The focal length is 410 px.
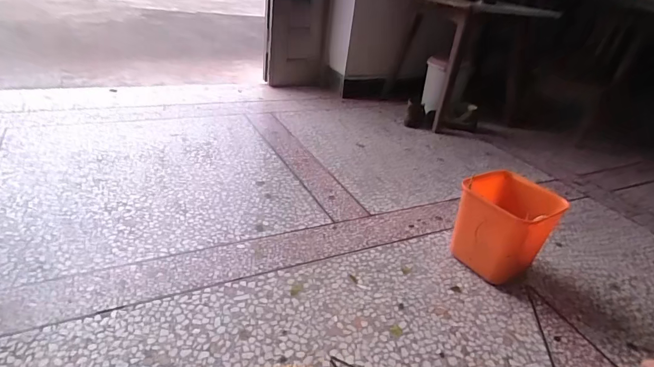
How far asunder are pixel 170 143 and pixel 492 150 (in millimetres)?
1536

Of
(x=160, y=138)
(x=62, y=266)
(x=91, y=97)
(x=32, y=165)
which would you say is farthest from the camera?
(x=91, y=97)

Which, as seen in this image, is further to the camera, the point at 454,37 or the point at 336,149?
the point at 454,37

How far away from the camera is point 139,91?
2.190m

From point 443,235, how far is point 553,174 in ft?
3.190

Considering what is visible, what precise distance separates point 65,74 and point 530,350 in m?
2.562

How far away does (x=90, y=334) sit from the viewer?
2.812 feet

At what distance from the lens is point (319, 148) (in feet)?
6.022

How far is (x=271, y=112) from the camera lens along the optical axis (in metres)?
2.108

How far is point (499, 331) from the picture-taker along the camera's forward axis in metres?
1.003

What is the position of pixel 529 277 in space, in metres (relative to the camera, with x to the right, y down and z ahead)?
(0.600, 0.279, 1.207)

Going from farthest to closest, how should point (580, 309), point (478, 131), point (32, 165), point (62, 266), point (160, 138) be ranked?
point (478, 131)
point (160, 138)
point (32, 165)
point (580, 309)
point (62, 266)

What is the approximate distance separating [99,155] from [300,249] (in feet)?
2.937

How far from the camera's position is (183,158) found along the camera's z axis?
5.208 feet

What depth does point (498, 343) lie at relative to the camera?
972 millimetres

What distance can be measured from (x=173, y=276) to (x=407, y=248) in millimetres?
678

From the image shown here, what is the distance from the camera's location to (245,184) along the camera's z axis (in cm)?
148.1

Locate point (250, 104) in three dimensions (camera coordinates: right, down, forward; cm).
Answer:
(-41.0, -42.4, 217.2)

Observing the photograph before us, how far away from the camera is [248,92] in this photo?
2337 mm

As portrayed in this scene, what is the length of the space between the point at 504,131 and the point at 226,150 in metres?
1.546

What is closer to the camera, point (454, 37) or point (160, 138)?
point (160, 138)

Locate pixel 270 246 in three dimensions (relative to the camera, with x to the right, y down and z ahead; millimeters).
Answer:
(-166, 184, 1190)

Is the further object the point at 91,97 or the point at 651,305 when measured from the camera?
the point at 91,97
